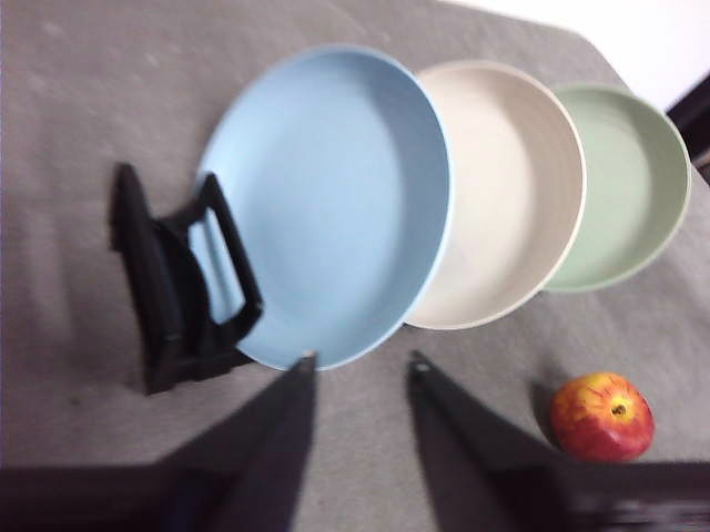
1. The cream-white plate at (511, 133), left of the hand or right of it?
right
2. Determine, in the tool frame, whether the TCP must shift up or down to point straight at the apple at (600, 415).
down
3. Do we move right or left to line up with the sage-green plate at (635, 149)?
right
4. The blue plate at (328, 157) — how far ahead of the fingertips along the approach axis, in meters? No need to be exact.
about 0.23 m
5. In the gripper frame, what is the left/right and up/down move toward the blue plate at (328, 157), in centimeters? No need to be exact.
2 cm left and 2 cm up
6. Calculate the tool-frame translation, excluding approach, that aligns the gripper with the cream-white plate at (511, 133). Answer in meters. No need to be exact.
0.11 m right and 0.03 m up
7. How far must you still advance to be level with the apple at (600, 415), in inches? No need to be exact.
about 8 in
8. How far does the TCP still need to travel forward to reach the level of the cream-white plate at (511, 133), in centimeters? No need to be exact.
about 27 cm
